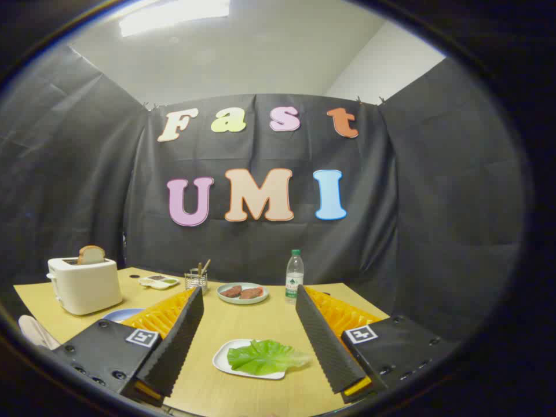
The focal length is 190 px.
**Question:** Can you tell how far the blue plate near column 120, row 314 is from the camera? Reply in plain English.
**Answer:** The blue plate near column 120, row 314 appears at a camera distance of 29.3 centimeters.

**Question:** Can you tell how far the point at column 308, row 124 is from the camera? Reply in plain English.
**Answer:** The point at column 308, row 124 appears at a camera distance of 113.9 centimeters.

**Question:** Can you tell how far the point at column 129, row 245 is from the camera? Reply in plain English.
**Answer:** The point at column 129, row 245 appears at a camera distance of 92.3 centimeters.

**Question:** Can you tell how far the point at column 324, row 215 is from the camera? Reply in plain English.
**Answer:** The point at column 324, row 215 appears at a camera distance of 101.0 centimeters.

